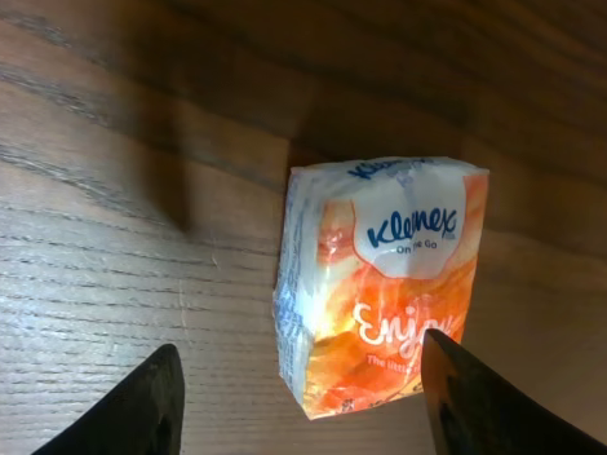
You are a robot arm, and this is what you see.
What's the forward offset of the packet at (384, 215) from the fingertips along the tool axis, in cm?
Answer: 2 cm
Does the ray from the fingers go within 2 cm of the packet at (384, 215)? (Y/N)
Answer: N
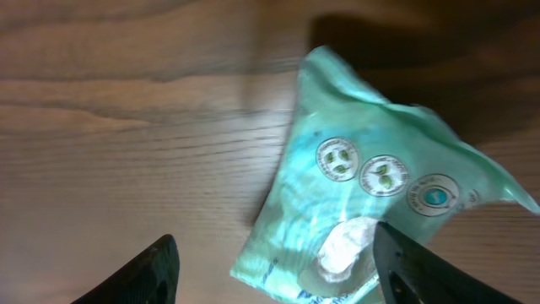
Does the ray from the fingers go within 2 cm of the green packet at (380, 165)? (Y/N)
Answer: N
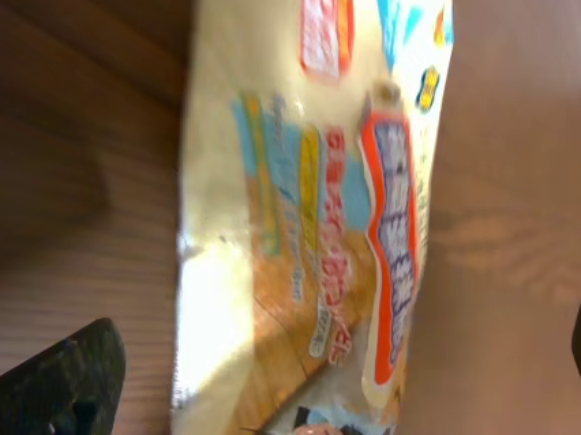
Does the ray from the fingers go within 5 cm of the packet at (287, 246)? (Y/N)
Answer: Y
